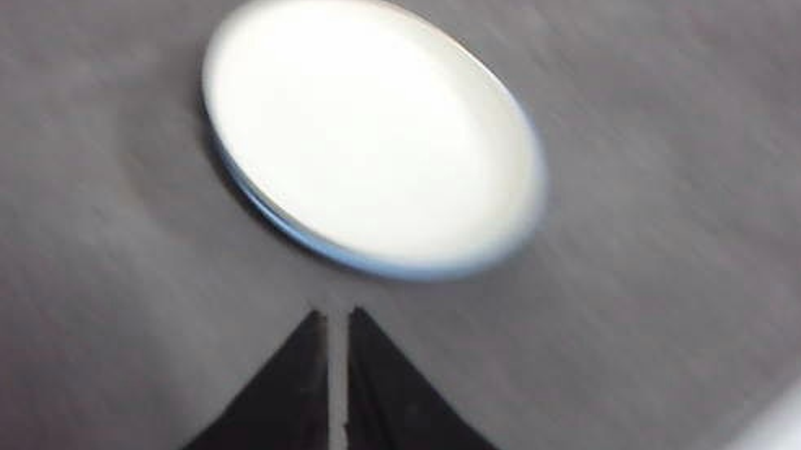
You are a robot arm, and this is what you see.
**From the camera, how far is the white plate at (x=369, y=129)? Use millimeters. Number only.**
476

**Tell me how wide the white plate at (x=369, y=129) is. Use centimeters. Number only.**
23.3

